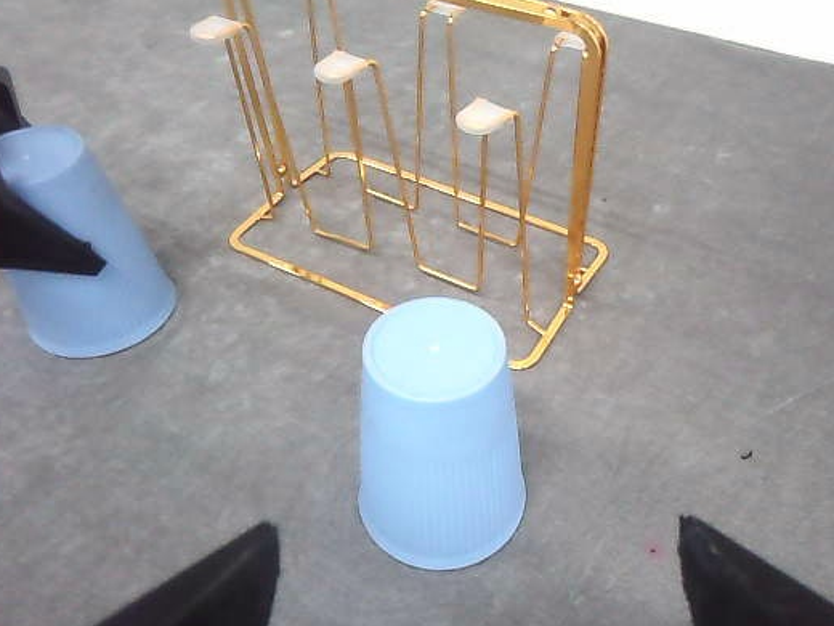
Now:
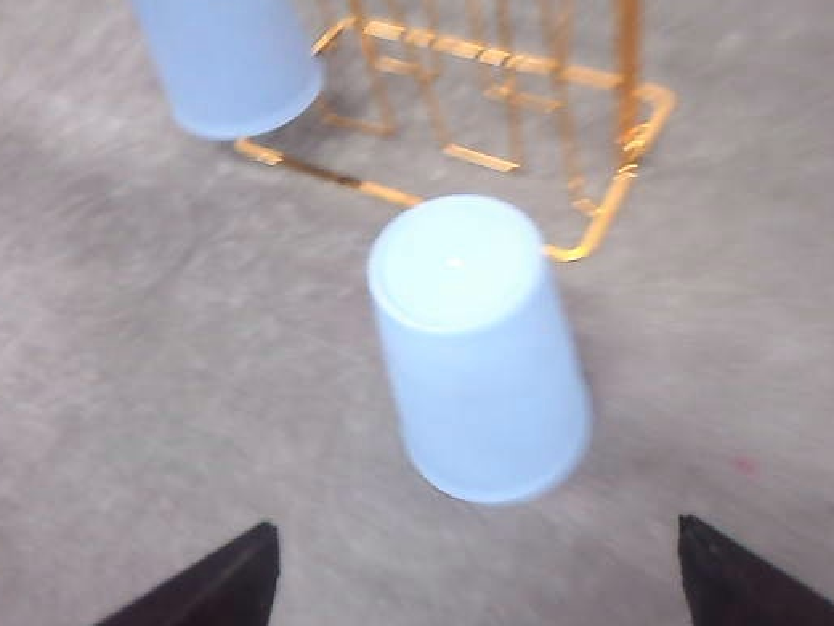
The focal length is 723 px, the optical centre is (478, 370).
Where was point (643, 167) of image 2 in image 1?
[581, 301]
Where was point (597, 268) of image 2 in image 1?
[539, 377]
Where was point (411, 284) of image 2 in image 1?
[395, 361]
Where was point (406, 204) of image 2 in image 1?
[379, 308]
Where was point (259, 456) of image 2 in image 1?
[222, 514]
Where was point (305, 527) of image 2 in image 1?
hidden
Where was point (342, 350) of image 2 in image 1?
[309, 426]
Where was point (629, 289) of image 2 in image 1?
[565, 397]
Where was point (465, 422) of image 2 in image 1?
[424, 485]
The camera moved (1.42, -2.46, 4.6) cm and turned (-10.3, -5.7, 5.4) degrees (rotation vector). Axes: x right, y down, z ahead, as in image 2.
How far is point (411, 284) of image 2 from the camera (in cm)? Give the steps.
In image 1: (395, 361)
Lens distortion: small
With the camera's turn undone = (395, 361) rotated by (10.3, 5.7, -5.4) degrees = (460, 234)
Disparity in y = 234 - 284 = -50 px
Pixels from centre = 234 - 370 = -136 px
Depth = (focal length * move down - pixels from centre * move ahead) / disparity = (723 * (-2.46) - (-136) * 4.6) / (-50) = (-1778.58 - (-625.6)) / (-50) = -1152.98 / (-50) = 23.1 cm
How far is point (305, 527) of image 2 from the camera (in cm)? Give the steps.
In image 1: hidden, so can't triangulate
Depth: about 30.5 cm
